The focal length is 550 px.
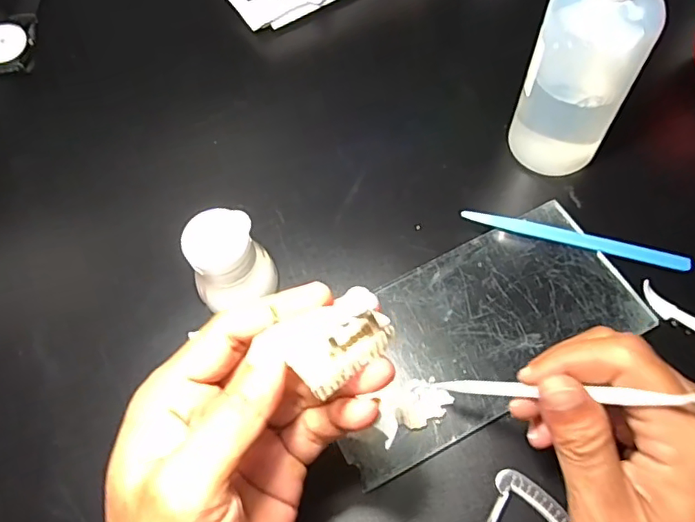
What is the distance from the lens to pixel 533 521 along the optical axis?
287 millimetres

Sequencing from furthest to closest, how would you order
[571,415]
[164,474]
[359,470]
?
[359,470], [571,415], [164,474]

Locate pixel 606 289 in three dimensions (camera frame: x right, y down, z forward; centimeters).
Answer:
(16.0, 1.8, 33.8)

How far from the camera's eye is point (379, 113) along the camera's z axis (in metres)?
0.42

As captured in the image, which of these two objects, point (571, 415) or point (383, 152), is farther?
point (383, 152)

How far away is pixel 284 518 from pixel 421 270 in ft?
0.58

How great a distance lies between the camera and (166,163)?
417mm

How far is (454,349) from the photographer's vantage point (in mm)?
329

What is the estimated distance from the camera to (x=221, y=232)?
0.30 m

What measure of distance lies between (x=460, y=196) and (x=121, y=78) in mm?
304

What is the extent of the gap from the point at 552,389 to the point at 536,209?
0.582 ft

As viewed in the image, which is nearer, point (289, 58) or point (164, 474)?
point (164, 474)

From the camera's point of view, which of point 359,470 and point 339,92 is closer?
point 359,470

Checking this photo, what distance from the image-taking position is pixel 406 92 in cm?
42.5

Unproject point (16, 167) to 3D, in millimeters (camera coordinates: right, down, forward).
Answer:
(-257, -72, 425)

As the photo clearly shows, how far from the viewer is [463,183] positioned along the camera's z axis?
38.0 centimetres

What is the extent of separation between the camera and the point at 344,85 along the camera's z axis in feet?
1.45

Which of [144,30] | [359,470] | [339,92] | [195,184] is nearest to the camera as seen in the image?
[359,470]

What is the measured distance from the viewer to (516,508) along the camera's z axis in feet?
0.95

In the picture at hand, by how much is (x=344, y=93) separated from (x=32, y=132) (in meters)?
0.25

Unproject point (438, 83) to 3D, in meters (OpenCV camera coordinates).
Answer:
(0.072, -0.140, 0.432)

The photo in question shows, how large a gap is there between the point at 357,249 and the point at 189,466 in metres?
0.21

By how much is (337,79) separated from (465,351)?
246 mm
